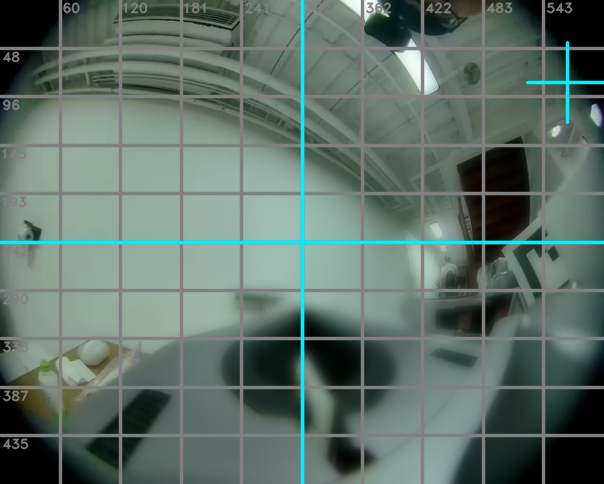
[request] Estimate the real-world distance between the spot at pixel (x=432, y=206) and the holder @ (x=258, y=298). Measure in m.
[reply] Close to 3.39 m.
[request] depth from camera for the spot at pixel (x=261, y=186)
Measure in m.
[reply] Maybe 1.08 m.
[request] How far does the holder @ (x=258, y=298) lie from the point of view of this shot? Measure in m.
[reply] It's 0.81 m away.
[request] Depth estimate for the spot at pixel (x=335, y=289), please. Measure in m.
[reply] The spot at pixel (x=335, y=289) sits about 1.26 m away.
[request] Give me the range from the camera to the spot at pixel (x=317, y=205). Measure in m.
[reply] That's 1.39 m.
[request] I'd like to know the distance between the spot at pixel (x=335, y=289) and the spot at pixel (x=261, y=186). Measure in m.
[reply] 1.10 m or so.
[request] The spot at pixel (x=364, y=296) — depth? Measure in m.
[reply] I'd say 1.49 m.
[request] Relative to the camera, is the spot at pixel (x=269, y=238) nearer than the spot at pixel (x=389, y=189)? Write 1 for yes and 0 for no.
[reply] 1
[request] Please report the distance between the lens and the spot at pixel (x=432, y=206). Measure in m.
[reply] About 2.23 m from the camera.
